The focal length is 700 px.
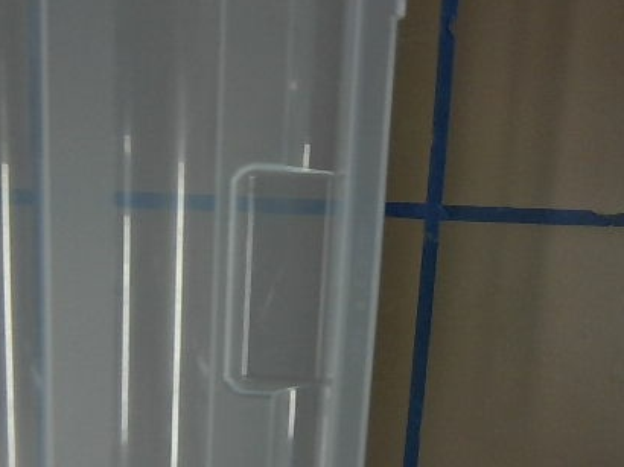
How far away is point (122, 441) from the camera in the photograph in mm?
467

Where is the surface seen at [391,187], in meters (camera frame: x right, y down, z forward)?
(0.050, -0.029, 0.443)

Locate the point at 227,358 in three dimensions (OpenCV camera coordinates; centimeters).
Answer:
(-5.5, 8.2, 45.9)

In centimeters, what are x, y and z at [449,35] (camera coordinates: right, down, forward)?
(8.3, -12.0, 42.7)

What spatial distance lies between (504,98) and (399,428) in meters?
0.227

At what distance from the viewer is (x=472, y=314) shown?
0.459 meters

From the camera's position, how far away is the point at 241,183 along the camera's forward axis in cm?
43.9

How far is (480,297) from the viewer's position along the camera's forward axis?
0.457 metres

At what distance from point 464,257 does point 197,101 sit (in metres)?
0.195

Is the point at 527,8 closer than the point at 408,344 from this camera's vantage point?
Yes

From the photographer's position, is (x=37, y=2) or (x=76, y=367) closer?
(x=37, y=2)

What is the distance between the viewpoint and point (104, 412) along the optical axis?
18.22 inches

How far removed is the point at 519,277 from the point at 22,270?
317mm

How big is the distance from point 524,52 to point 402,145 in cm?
9.2

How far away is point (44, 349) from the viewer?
453 millimetres

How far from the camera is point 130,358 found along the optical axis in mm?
457

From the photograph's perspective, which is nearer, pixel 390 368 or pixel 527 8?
pixel 527 8

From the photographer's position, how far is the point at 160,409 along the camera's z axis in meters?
0.464

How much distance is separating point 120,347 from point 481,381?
0.238 meters

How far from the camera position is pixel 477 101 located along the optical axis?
435 mm

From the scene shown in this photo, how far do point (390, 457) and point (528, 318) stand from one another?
13.2 centimetres
